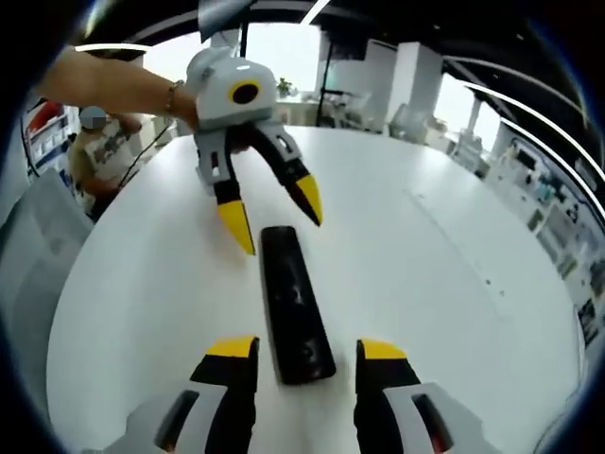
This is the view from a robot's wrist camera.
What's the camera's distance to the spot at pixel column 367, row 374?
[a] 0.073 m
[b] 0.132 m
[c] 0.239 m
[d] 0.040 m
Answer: [a]
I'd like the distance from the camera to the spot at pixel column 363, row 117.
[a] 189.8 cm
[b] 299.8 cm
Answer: [a]
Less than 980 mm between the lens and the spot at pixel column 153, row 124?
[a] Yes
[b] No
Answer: [b]
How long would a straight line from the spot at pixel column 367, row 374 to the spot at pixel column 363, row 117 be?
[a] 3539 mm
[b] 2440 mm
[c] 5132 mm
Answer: [b]
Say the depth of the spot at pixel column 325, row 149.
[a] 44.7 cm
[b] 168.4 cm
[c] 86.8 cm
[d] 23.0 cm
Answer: [a]
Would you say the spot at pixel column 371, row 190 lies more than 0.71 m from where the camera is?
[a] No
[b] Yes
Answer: [a]
